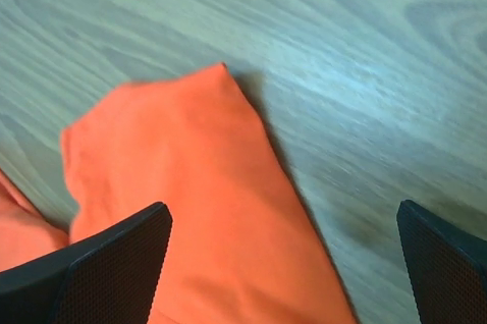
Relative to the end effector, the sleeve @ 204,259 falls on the left.
